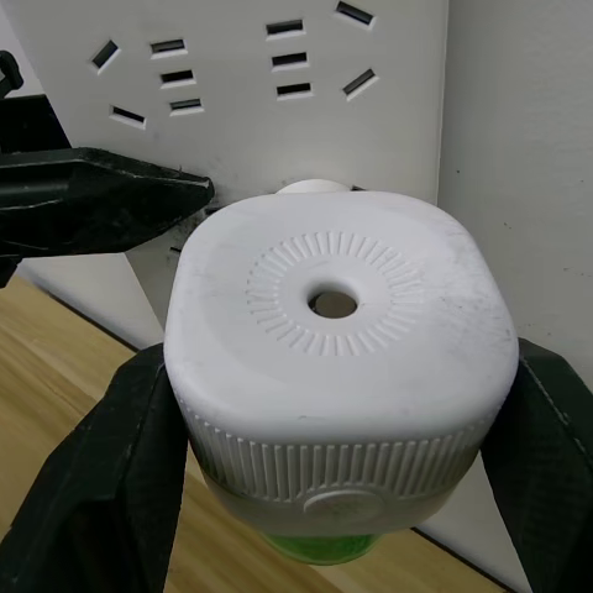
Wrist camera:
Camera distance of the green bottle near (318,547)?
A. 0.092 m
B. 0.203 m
A
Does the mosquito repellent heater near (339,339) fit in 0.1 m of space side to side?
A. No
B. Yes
B
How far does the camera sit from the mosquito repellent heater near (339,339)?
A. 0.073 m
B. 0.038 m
A
